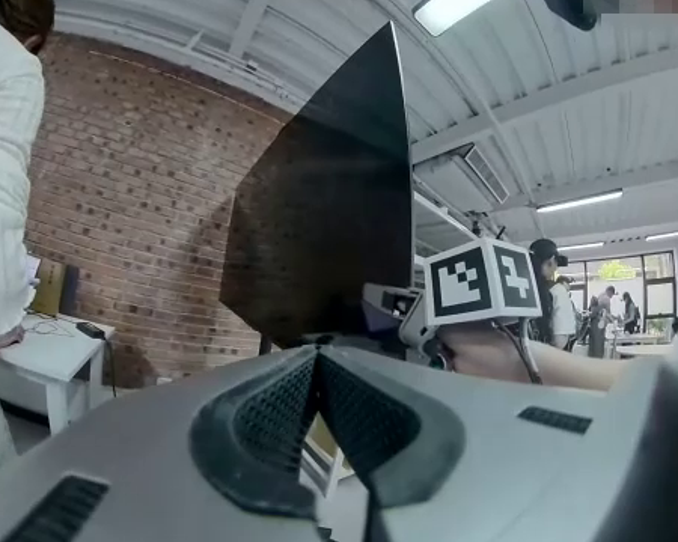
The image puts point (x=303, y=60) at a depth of 52.4 inches.
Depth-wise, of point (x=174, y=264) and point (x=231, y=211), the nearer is point (x=174, y=264).
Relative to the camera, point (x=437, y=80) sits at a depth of 55.2 inches.
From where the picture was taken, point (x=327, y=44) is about 46.4 inches away.
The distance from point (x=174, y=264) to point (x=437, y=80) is 92.2 inches.
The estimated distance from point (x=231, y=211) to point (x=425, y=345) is 55.2 inches.
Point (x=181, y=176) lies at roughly 43.0 inches from the camera.
